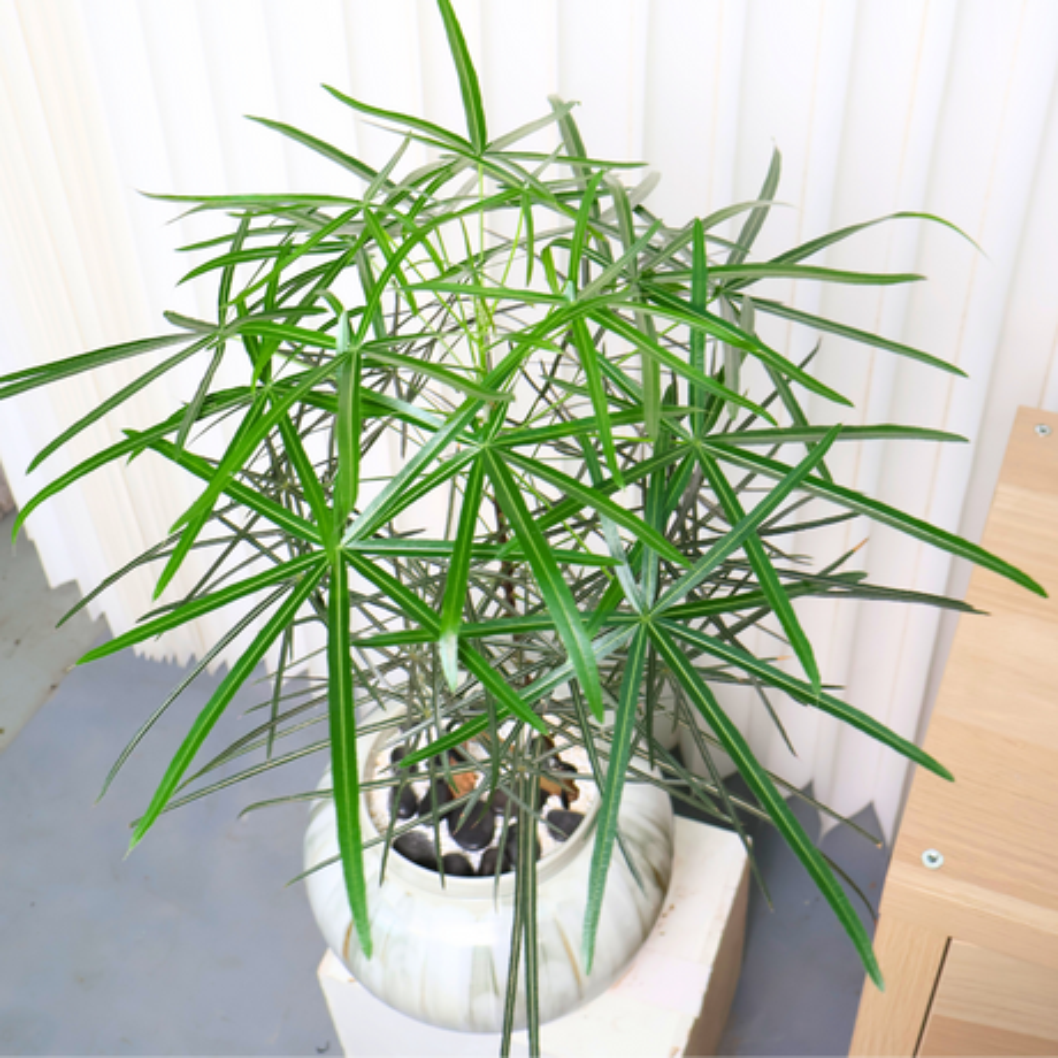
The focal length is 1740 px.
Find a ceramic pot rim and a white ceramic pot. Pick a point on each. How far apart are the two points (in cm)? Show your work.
Ceramic pot rim: at (463, 884), depth: about 115.2 cm
White ceramic pot: at (477, 918), depth: about 115.9 cm
Difference across the image: about 2.6 cm
Depth difference = 115.9 - 115.2 = 0.7 cm
Distance = sqrt(difference across the image^2 + depth difference^2) = sqrt(2.6^2 + 0.7^2) = 2.7 cm
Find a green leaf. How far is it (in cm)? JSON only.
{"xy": [346, 746], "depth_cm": 82.8}
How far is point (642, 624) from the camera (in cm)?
92.5
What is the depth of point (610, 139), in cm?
128.5
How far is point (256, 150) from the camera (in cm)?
138.1
